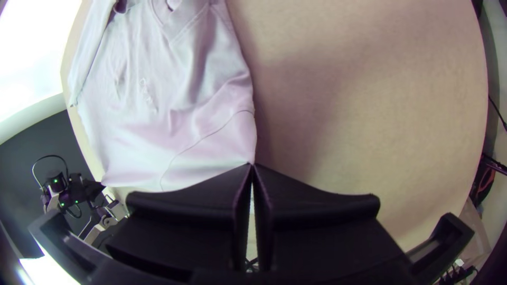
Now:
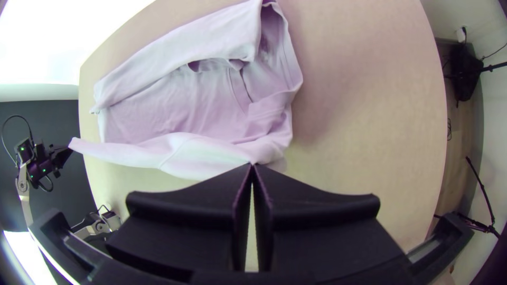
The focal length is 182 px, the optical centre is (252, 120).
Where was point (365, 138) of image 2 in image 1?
[355, 10]
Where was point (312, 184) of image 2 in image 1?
[287, 106]
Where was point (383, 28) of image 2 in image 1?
out of view
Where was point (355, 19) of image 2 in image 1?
out of view
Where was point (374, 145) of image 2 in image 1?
[375, 21]
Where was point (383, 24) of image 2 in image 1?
out of view
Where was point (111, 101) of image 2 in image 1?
[79, 85]
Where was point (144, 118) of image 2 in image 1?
[101, 86]
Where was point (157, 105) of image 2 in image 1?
[105, 67]
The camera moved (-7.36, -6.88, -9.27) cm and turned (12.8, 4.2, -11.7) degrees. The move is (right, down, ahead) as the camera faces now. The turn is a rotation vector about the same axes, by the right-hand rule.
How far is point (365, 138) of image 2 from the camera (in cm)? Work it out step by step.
Match in image 1: (355, 10)
Lens distortion: too large to triangulate
Estimated depth ~ 22.2 cm
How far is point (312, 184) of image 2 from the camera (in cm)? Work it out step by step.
Match in image 1: (287, 106)
Lens distortion: too large to triangulate
Estimated depth ~ 25.1 cm
